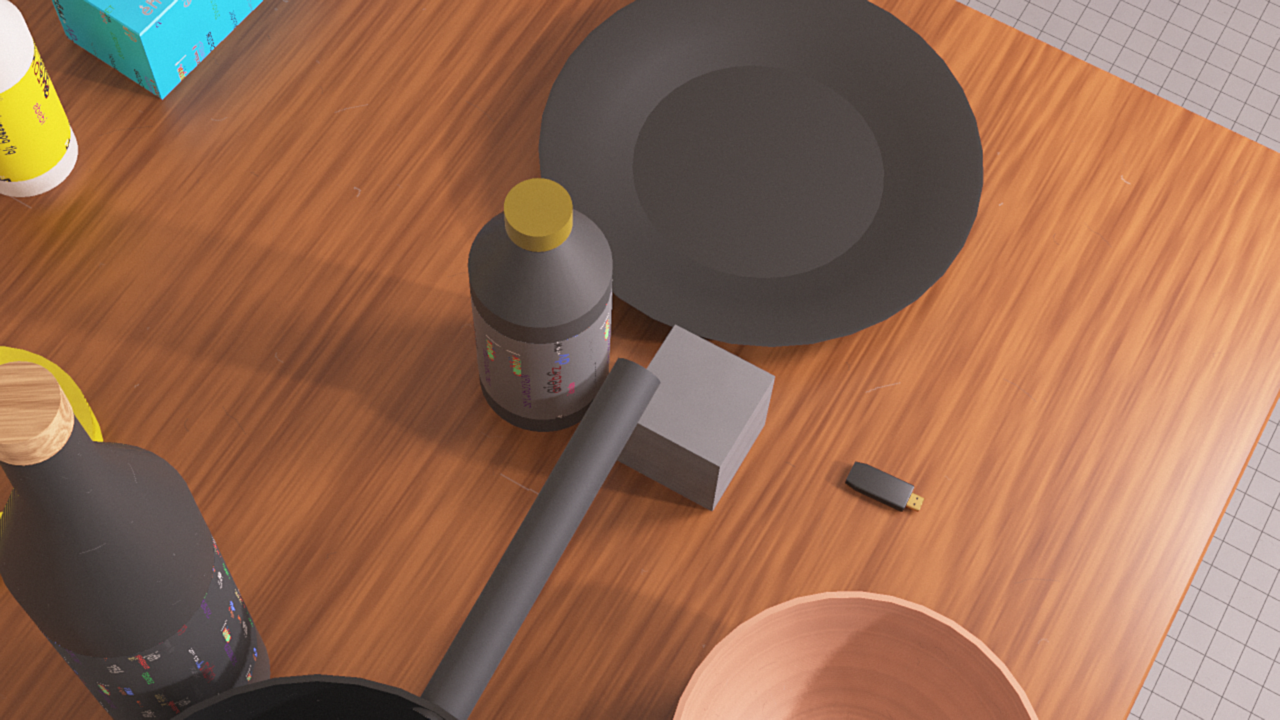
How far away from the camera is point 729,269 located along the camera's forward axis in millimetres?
966

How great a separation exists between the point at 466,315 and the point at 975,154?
0.944ft

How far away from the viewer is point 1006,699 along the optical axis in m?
0.820

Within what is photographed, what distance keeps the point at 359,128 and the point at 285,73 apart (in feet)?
0.187

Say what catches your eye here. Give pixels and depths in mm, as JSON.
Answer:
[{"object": "bottle", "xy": [116, 561], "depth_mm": 662}, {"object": "plug", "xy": [883, 487], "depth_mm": 910}]

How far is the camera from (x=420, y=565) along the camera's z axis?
88.9 cm

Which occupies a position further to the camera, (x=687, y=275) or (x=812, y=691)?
(x=687, y=275)

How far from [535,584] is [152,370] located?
0.285 metres

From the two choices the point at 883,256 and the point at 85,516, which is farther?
the point at 883,256

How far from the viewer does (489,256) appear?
2.695 feet

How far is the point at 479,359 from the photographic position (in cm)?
89.7

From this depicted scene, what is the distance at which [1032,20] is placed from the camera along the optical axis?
2.234 meters

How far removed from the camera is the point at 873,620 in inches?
33.07

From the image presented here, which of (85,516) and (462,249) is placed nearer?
(85,516)

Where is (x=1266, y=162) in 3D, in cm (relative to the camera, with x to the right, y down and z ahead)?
(34.9, -11.0, 101.3)

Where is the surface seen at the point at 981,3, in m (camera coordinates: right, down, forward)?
(0.422, -0.440, 2.244)

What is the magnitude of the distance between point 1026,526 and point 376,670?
0.328 m

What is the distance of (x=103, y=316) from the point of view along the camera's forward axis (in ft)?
3.106
